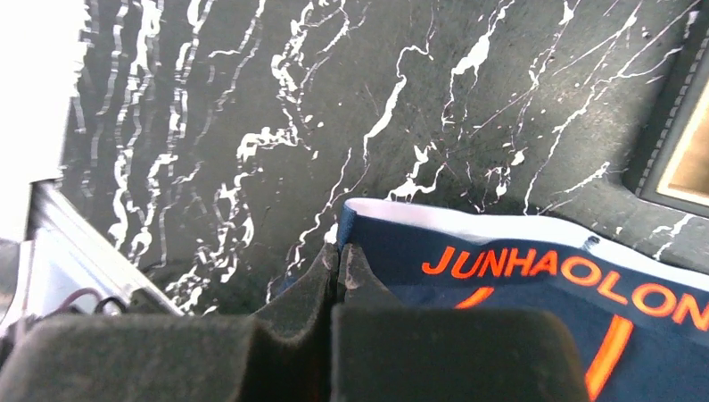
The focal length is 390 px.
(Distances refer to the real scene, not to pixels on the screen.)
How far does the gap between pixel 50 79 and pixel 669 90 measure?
549mm

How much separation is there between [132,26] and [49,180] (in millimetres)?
253

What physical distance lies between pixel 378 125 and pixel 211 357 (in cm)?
25.5

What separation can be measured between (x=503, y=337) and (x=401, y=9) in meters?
0.262

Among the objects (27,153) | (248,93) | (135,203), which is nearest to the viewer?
(248,93)

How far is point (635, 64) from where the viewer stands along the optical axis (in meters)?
0.203

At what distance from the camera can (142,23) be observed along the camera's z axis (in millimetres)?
365

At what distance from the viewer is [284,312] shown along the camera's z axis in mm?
81

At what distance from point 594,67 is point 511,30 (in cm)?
5.1

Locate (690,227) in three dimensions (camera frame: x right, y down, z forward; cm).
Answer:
(18.2, 1.4, 20.4)

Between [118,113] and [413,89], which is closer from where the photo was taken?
[413,89]

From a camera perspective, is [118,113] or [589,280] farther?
[118,113]

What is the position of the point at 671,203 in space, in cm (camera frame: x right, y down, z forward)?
(14.1, 0.1, 16.7)

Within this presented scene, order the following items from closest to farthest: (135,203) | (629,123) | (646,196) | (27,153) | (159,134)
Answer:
(646,196), (629,123), (159,134), (135,203), (27,153)

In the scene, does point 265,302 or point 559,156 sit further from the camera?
point 265,302

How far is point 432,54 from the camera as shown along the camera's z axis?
250 millimetres

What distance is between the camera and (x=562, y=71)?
219 millimetres

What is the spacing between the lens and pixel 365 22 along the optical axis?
0.267 metres

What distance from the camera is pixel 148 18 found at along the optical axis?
0.360 meters

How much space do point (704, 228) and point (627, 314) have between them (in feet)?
0.201

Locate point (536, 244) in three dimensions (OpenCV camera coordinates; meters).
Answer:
(0.102, 0.024, 0.214)

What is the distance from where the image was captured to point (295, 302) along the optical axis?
0.087 m

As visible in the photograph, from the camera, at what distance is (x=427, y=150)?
262 mm
